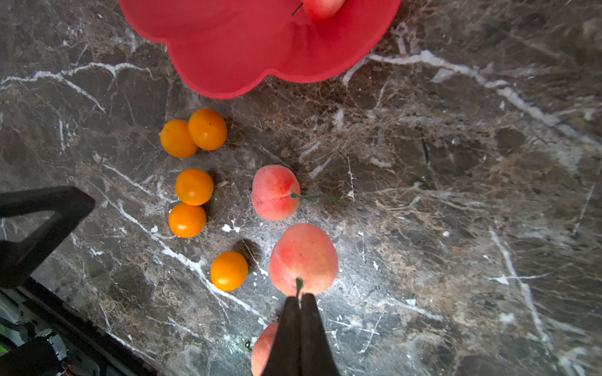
Relative to the camera, the surface at 362,232 sits at a depth of 176 millimetres.
The estimated depth of the surface at 459,143 from the camera is 149 millimetres.
A string stretched from the surface at 74,36 to the surface at 459,143 would measure 425 millimetres.
Measured from the camera, the surface at 74,36 is 255 millimetres away.
From the lens, the surface at 68,122 is about 277 millimetres away.
Seen from the camera, the surface at 217,58 lies at a depth of 164 millimetres.
